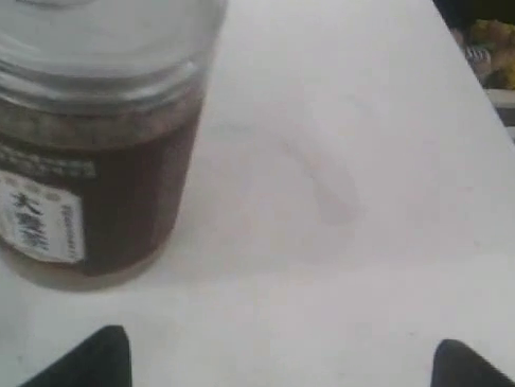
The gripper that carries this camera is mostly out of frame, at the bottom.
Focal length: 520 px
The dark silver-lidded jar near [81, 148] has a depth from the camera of 13 cm.
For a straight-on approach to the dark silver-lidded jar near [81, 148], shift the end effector 5 cm to the left and 4 cm up.
